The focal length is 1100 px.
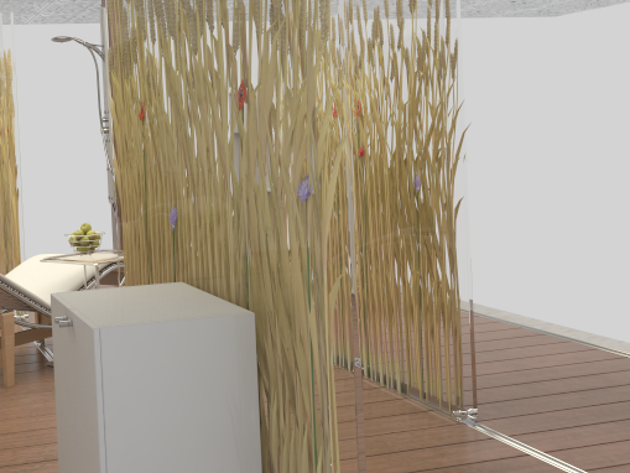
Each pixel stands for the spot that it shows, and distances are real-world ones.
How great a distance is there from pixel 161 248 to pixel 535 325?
437 cm

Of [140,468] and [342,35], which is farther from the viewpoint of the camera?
[140,468]

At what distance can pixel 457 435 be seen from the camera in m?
4.09

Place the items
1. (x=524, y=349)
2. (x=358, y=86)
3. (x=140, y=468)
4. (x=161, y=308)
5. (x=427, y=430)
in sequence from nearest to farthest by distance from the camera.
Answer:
1. (x=140, y=468)
2. (x=161, y=308)
3. (x=427, y=430)
4. (x=358, y=86)
5. (x=524, y=349)

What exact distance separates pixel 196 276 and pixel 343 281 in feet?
2.61

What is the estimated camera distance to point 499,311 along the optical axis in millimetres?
7661

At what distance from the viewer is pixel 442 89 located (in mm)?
4128

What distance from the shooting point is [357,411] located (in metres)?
2.15

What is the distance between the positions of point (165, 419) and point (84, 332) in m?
0.26

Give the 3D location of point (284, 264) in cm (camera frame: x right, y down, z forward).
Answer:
(-6, 6, 225)

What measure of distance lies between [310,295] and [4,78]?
5053mm

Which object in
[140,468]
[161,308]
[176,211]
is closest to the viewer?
[140,468]

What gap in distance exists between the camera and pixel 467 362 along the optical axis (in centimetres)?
428

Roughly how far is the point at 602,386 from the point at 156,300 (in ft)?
8.76

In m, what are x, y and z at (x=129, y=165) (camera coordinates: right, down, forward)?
(-0.60, -0.23, 3.50)

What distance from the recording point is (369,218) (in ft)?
15.8

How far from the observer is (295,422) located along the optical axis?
7.41 ft

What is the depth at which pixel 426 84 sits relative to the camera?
13.9 ft

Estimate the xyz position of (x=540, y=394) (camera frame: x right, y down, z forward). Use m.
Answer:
(0.91, 0.64, 4.66)

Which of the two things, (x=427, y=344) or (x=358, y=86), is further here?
(x=358, y=86)

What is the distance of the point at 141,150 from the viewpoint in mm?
3331

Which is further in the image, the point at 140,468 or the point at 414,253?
the point at 414,253

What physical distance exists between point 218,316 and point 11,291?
116 inches
